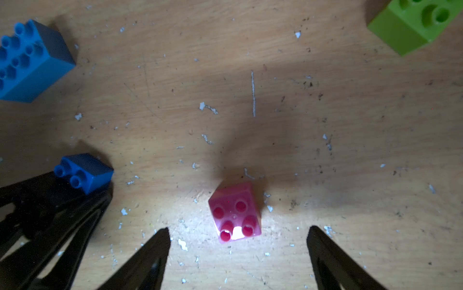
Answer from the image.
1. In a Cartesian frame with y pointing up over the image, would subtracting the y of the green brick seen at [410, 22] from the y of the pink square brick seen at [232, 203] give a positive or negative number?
negative
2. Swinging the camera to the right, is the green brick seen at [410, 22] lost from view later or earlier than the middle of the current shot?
later
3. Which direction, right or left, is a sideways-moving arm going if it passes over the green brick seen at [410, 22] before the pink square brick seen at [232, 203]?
left
